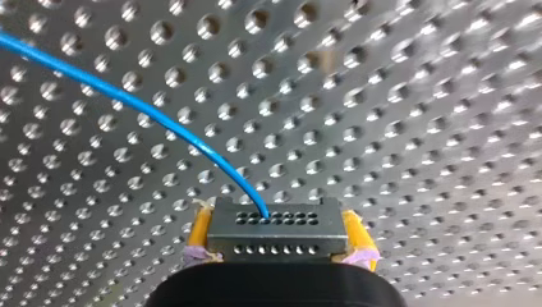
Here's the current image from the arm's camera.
- For this photo, is the spot at [132, 149] or the dark connector at [278, 225] closer to the camera?
- the dark connector at [278, 225]
- Between the spot at [19, 255] and the spot at [274, 239], which is at greater depth?
- the spot at [19, 255]
- Distance between the spot at [132, 149] and the dark connector at [278, 225] please
Give it in m.
- 0.115 metres
- The spot at [445, 79] is less than 0.09 metres from camera, true?
- no
